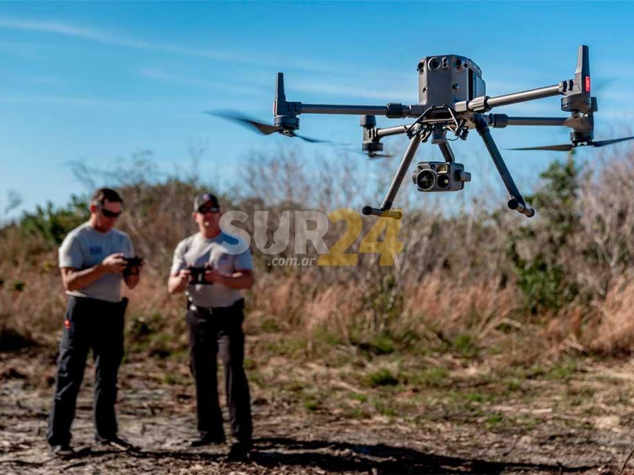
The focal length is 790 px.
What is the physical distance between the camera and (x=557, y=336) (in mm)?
9783

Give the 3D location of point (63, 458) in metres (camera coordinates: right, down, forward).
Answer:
(-1.85, 1.61, 5.74)

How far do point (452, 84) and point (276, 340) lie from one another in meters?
6.68

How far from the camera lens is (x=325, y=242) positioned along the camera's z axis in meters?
11.9

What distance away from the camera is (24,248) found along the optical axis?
15218 mm

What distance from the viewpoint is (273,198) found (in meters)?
12.4

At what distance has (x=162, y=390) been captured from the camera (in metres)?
8.49

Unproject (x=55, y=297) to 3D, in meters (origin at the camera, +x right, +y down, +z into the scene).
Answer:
(-3.70, 0.85, 11.10)

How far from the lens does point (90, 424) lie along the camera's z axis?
275 inches

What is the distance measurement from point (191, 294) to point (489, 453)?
103 inches

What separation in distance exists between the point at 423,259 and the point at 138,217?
504 centimetres

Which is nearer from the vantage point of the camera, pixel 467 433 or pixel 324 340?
pixel 467 433

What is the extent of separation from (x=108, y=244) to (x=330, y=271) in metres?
5.97

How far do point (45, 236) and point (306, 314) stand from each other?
7530 mm

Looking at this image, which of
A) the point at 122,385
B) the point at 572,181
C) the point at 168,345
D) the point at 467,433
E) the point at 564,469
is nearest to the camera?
the point at 564,469

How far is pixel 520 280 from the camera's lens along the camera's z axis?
11737mm

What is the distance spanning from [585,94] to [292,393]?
5367mm

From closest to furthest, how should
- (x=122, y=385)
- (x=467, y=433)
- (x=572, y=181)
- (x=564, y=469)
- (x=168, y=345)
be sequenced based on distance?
(x=564, y=469) < (x=467, y=433) < (x=122, y=385) < (x=168, y=345) < (x=572, y=181)

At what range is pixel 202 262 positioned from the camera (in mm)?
6098

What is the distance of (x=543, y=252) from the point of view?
12304 mm

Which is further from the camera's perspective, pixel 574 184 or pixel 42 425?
pixel 574 184

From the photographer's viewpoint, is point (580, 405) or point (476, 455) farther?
point (580, 405)

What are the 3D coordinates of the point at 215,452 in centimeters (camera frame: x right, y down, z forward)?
(-77, 163, 597)
